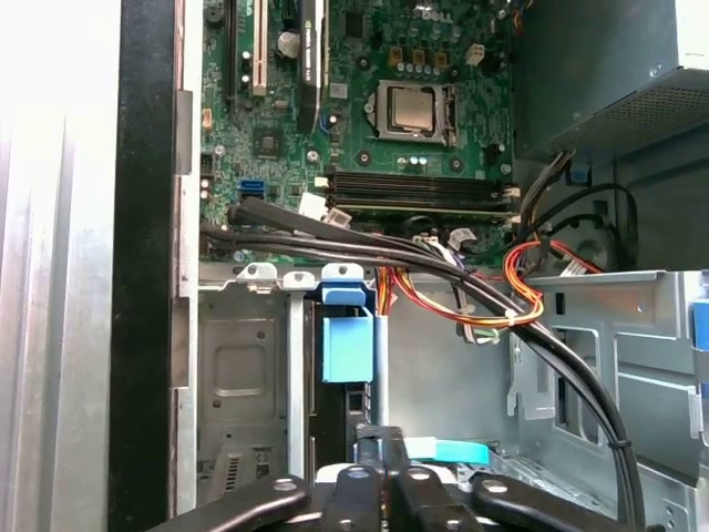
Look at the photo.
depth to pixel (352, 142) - 329 mm
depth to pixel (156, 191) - 149 mm
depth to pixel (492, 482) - 103 mm
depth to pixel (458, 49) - 351 mm
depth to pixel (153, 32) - 152 mm
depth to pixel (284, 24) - 320 mm
